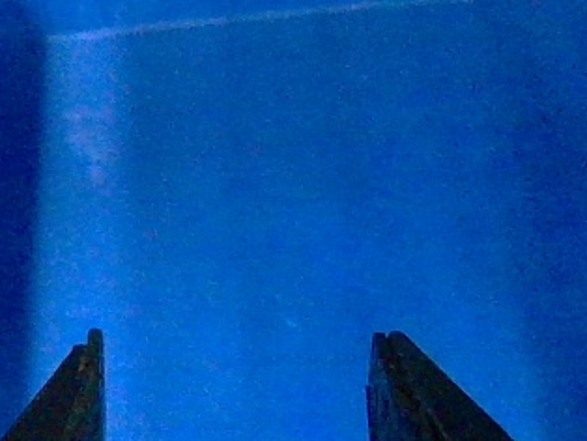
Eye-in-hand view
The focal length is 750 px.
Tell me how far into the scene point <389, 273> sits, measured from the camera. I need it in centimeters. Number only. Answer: 30.1
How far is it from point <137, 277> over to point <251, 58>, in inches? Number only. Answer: 4.5
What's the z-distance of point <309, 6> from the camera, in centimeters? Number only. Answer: 34.7
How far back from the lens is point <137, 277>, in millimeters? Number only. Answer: 296
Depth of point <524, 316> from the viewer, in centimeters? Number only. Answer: 29.7
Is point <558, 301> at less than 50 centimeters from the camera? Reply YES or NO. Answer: YES
